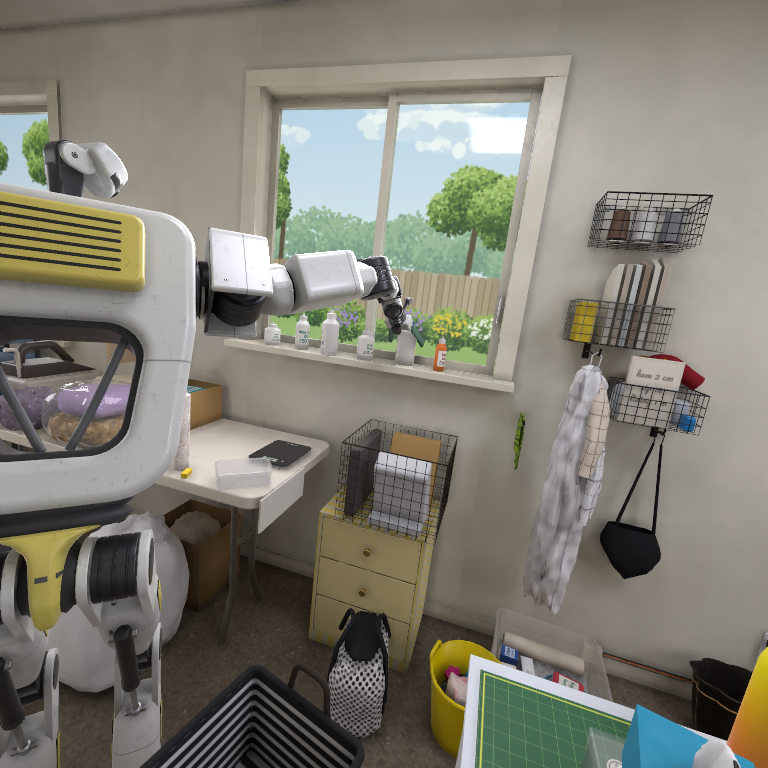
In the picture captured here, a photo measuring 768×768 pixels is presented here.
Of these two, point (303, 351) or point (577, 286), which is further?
point (303, 351)

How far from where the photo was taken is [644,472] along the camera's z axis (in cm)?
145.5

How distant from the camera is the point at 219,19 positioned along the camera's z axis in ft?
5.354

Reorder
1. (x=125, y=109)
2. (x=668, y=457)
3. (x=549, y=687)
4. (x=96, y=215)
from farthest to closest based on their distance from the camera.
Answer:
(x=125, y=109) > (x=668, y=457) > (x=549, y=687) > (x=96, y=215)

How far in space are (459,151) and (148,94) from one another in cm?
153.4

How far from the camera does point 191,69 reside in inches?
67.07

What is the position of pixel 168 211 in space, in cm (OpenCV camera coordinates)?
(-102.5, -82.0, 185.4)

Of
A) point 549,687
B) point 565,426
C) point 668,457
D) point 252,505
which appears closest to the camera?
point 549,687

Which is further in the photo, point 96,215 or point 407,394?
point 407,394

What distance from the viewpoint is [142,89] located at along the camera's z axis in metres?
1.787

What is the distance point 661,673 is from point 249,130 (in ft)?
9.181

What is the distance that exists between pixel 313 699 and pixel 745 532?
1.646 metres

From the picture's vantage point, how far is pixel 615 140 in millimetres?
1314

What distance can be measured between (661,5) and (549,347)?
110.7 centimetres

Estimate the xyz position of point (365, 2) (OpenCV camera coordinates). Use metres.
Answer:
(-0.069, -1.431, 1.463)

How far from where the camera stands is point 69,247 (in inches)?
23.14

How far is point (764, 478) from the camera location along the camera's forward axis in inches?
53.20

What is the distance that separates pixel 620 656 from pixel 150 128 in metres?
3.086

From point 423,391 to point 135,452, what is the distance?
1.167 m

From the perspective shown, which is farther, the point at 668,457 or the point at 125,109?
the point at 125,109

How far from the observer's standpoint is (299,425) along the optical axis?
184.2 cm

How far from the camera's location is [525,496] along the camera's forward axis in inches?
62.81

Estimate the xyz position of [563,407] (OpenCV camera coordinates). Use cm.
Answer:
(69.0, 9.0, 149.8)
